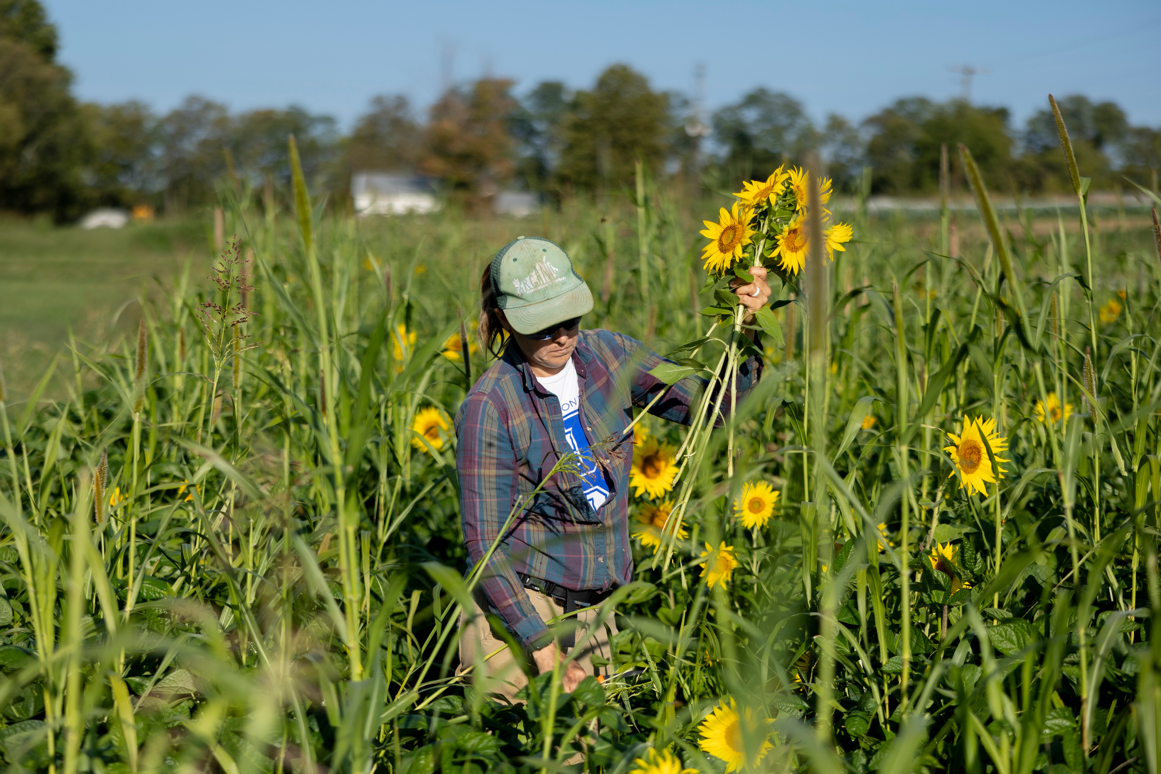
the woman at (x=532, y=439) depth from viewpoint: 200 cm
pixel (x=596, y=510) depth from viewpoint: 201 cm
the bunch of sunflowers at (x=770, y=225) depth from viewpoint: 177 cm
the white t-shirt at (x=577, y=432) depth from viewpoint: 206 cm
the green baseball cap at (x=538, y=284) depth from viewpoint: 190 cm
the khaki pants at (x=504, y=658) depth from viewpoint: 204 cm
